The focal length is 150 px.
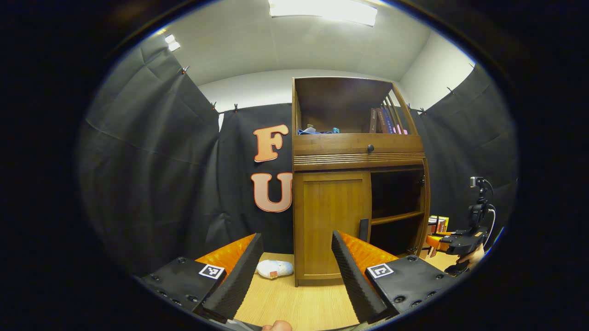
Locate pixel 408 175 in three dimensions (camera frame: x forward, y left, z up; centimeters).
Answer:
(57.3, -57.4, -4.3)

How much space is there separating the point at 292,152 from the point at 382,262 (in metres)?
0.490

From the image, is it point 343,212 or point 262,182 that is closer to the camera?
point 343,212

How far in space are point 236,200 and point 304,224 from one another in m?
0.737

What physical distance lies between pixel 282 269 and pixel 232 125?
1258mm

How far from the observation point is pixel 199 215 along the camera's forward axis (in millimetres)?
759

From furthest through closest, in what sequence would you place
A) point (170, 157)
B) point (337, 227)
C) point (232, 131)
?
point (232, 131) > point (170, 157) > point (337, 227)

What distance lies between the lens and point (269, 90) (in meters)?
1.961

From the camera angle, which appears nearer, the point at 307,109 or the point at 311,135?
the point at 311,135

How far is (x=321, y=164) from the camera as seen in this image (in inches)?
19.61

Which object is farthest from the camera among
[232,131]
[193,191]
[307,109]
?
[232,131]

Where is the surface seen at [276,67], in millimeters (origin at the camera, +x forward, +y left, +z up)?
(1982, 291, 1966)

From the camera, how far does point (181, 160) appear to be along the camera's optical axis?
670 mm

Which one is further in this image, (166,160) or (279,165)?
(279,165)

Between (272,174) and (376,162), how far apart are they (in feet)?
2.356

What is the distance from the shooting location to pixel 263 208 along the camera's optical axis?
995 mm

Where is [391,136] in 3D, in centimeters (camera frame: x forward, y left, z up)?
(47.9, -38.7, 14.2)

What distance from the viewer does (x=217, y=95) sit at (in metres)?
1.957

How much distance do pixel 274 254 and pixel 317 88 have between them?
1.307 m

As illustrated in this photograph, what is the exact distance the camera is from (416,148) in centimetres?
45.2

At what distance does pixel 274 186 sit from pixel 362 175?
65.9 centimetres

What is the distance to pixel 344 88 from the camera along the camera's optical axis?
72.7 centimetres

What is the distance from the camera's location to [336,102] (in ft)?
2.755
